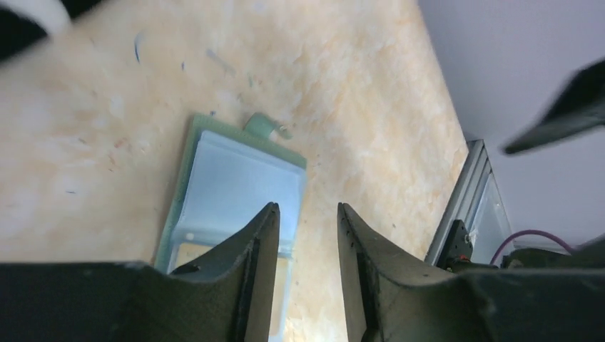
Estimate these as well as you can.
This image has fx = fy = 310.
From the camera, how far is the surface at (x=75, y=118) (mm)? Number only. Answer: 160
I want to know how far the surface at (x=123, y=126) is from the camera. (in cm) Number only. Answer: 17.5
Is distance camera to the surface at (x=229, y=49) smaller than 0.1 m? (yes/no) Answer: No.
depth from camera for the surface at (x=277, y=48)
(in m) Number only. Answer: 0.261
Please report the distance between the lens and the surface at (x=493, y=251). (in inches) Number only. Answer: 23.9
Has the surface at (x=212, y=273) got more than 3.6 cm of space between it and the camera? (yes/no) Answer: Yes.
